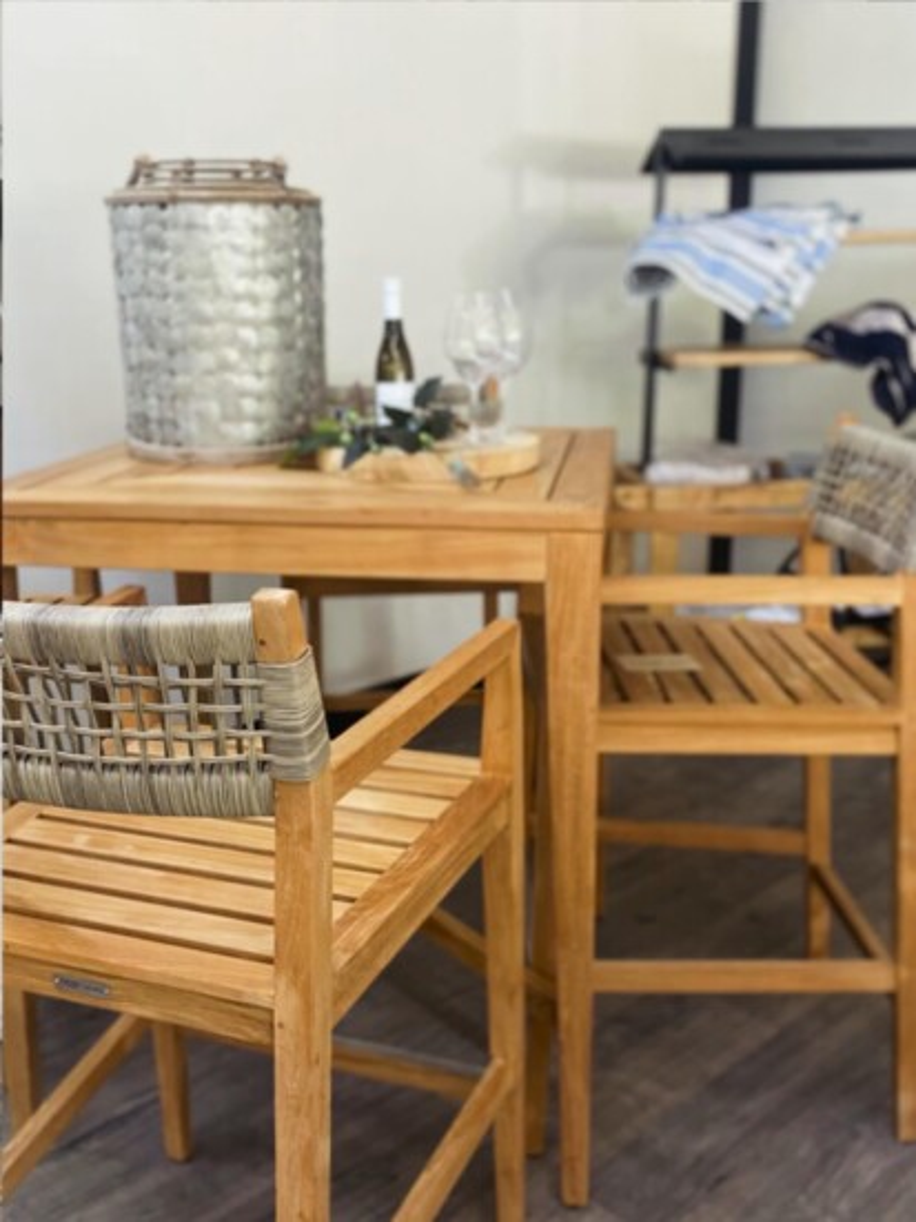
Compute the depth of the small wooden tray in camera coordinates.
Answer: Approximately 349 centimeters
how far the wine glass located at x=486, y=353 from the wine bottle located at x=393, y=355
Answer: Approximately 17 centimeters
distance from camera to the woven lantern?
Answer: Approximately 352 centimeters
Which is the far one, pixel x=36, y=664 or the wine bottle?
Answer: The wine bottle
Which has the larger depth value, the wine glass located at x=486, y=353 or pixel x=202, y=670?
Answer: The wine glass located at x=486, y=353
Say whether the lantern lid is located less than 200 centimeters from the camera that shot this. Return a boolean.
Answer: False
I'd like to know the distance between pixel x=36, y=664 and the lantern lid located at x=209, y=182.
Answer: Approximately 125 centimeters
